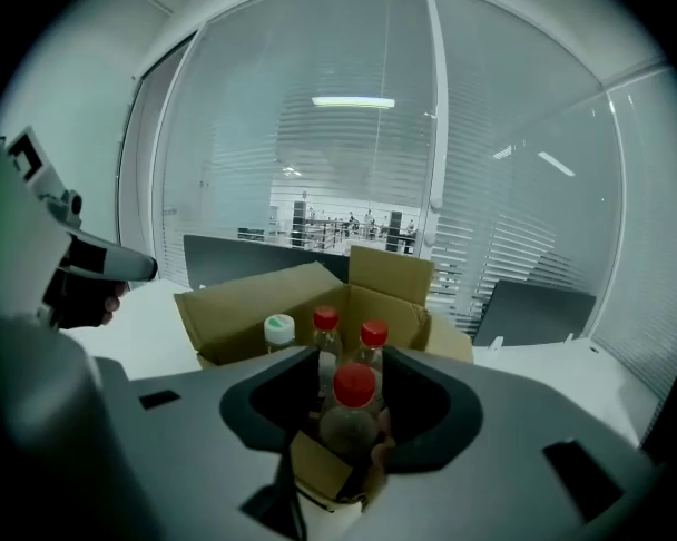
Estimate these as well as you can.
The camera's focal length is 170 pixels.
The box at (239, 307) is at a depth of 8.5in.
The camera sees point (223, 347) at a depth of 6.5in.
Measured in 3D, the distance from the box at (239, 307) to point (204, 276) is 20.8in.
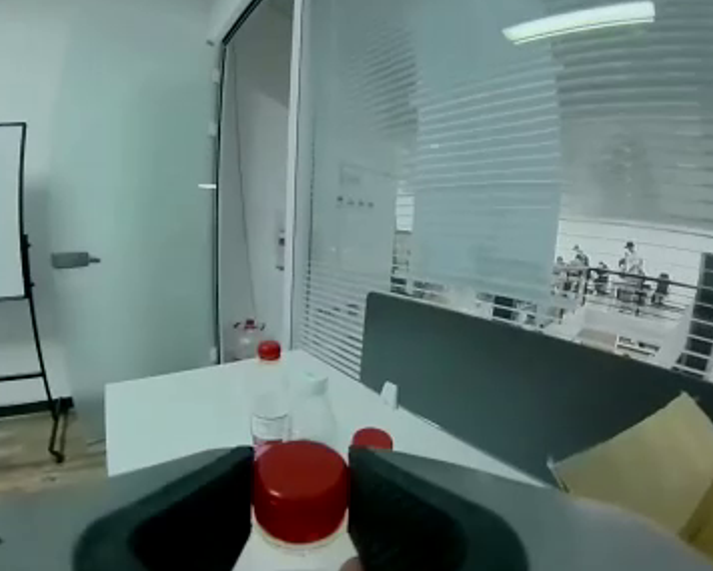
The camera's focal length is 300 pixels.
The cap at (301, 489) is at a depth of 3.5in.
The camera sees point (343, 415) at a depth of 24.2in.
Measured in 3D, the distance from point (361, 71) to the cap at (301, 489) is 36.7in.
